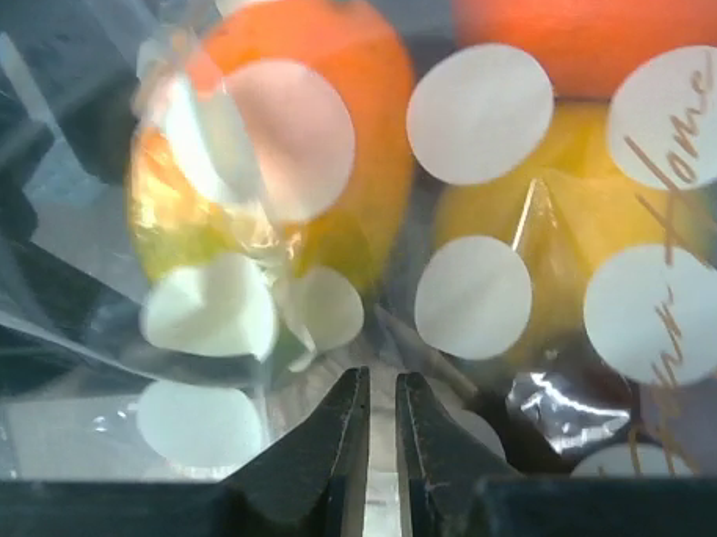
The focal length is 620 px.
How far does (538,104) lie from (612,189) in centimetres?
2.6

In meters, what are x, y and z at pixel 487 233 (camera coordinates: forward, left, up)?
(0.141, -0.030, 0.008)

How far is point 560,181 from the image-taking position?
13.8 cm

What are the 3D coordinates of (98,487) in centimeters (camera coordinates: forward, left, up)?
(3.5, 1.5, -1.3)

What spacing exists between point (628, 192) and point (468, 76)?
4.5 cm

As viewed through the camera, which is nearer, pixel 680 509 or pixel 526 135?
pixel 680 509

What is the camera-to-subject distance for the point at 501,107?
0.142 m

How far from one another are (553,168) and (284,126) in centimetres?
6.1

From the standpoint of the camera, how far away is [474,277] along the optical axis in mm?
141

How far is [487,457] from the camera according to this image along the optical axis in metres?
0.088

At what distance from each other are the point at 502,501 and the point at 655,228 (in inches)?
4.55

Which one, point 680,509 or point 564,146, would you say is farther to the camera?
point 564,146

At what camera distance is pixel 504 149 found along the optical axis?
141 millimetres

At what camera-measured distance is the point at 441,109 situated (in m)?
0.142

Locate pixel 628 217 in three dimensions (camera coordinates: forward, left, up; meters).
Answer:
(0.134, -0.060, 0.011)

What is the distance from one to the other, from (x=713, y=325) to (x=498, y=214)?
52 millimetres

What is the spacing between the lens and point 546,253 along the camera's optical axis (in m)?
0.137

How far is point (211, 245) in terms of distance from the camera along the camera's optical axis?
13.4 cm

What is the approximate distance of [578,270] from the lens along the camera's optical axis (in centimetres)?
13.5
